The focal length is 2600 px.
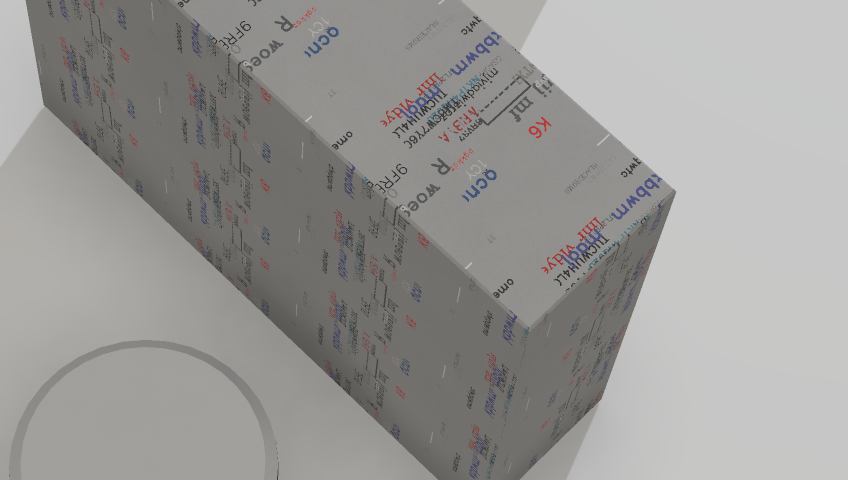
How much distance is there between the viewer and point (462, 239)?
2.319 feet

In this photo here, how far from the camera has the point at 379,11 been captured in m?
0.733

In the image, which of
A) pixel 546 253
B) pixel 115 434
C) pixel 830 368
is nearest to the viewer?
pixel 546 253

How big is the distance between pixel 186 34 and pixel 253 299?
6.21 inches

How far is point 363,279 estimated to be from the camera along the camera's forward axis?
30.42 inches

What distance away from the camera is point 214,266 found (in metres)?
0.884

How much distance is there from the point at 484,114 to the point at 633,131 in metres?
0.201

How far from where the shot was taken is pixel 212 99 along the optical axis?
2.501 ft

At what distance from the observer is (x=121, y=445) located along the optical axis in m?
0.822

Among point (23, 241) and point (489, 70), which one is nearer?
point (489, 70)

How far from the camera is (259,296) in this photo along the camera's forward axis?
86.8 cm

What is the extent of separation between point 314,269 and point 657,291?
145mm

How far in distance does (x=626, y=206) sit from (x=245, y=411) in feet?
0.568

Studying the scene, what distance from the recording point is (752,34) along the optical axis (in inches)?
36.72

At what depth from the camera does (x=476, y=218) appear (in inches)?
27.93

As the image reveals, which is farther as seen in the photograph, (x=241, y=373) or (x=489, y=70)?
(x=241, y=373)

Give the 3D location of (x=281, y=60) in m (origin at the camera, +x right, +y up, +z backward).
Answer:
(-0.040, 0.050, -0.725)

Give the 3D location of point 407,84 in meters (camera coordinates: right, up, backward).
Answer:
(-0.005, 0.043, -0.724)

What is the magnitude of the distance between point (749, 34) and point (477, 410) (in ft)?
0.732

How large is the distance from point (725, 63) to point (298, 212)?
21.7 centimetres

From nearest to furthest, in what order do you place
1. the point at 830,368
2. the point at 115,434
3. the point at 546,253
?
the point at 546,253 < the point at 115,434 < the point at 830,368

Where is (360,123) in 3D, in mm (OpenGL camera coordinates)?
(-18, 32, -719)
